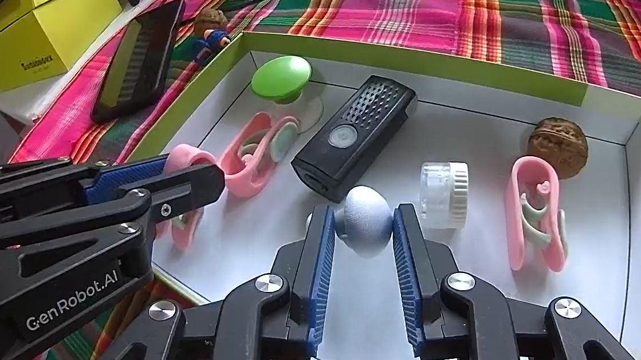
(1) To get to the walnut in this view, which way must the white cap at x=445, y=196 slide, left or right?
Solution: Right
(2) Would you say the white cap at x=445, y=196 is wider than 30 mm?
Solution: No
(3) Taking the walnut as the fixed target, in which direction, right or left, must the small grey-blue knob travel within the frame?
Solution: Right
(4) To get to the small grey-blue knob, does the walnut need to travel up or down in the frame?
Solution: Down
